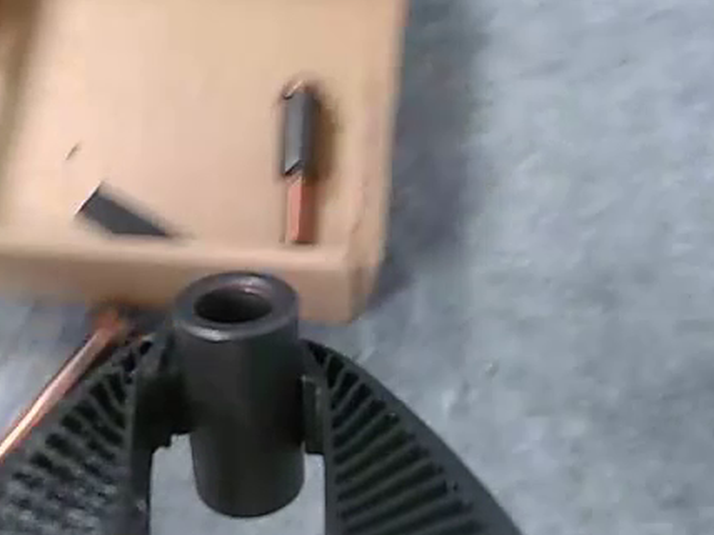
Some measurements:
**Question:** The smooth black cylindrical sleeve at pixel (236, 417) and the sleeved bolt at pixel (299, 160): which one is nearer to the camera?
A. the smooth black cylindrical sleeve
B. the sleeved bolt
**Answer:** A.

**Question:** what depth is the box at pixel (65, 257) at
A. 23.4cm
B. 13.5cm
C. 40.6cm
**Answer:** A.

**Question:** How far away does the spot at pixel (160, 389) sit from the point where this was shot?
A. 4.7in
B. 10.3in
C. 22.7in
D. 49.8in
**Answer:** A.

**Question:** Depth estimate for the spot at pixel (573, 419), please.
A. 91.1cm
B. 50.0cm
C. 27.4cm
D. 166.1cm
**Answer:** C.

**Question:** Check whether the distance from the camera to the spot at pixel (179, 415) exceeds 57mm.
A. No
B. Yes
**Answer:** B.

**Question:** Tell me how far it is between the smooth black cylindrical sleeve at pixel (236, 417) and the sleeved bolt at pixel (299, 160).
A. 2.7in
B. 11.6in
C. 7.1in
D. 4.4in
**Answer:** C.

